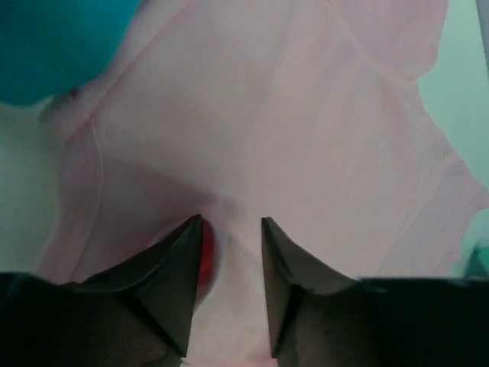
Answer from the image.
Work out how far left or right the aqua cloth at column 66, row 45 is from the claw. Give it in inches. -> In the left-right direction, the aqua cloth at column 66, row 45 is displaced from the claw by 1.9 inches left.
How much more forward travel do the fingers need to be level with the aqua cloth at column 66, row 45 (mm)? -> Along the gripper's pointing direction, the aqua cloth at column 66, row 45 lies ahead of the fingertips by 7 millimetres.
